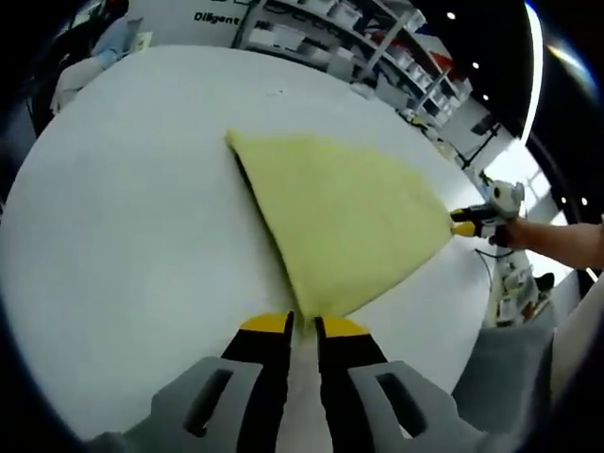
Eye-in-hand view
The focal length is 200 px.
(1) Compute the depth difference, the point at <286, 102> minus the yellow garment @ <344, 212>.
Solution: about 13.0 centimetres
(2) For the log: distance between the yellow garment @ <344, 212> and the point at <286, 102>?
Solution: about 27.3 centimetres
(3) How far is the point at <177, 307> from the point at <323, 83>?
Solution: about 79.9 centimetres
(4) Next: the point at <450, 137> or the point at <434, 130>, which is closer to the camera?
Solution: the point at <434, 130>
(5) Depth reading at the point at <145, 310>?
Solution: about 8.5 centimetres
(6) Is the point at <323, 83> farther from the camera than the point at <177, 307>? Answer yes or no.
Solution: yes
